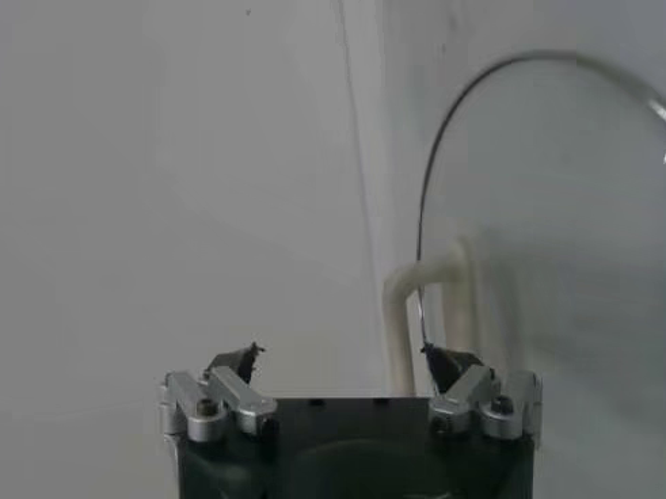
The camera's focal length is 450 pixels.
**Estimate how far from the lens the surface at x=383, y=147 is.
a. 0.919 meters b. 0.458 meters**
b

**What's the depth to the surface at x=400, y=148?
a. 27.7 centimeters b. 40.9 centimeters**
b

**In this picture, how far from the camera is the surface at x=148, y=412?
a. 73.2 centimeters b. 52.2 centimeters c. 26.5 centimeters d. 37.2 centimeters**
b

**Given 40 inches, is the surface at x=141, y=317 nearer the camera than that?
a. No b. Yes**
b

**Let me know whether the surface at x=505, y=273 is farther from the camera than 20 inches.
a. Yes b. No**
b

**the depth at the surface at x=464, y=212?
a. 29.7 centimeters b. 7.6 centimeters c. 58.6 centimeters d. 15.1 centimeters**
a

